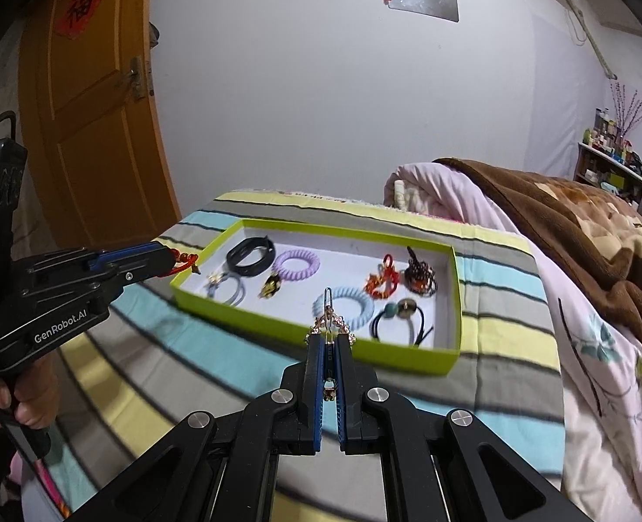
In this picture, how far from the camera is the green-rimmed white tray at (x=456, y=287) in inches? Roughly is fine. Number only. 9
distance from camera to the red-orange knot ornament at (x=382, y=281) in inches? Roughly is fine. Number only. 11
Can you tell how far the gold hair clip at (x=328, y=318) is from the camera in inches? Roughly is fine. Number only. 5
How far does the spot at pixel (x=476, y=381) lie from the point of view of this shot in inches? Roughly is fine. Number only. 7
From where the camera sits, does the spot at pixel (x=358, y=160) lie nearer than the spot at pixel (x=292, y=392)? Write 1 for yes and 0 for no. 0
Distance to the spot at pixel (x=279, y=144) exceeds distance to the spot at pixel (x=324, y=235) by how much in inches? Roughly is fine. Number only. 34
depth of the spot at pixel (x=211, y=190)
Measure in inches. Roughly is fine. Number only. 51
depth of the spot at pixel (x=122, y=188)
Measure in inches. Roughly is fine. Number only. 36
